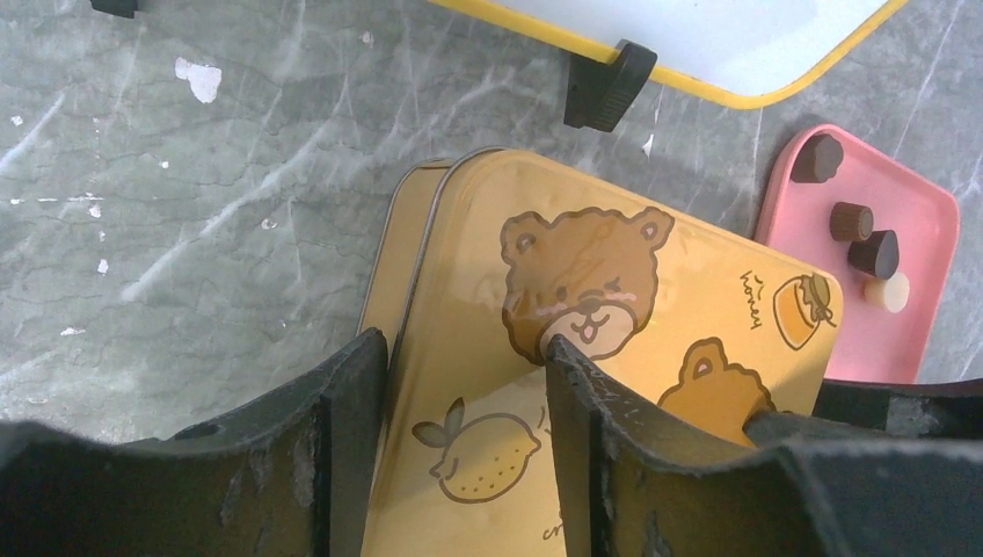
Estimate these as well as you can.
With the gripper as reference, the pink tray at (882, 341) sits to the right.
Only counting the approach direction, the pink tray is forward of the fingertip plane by 4.8 inches.
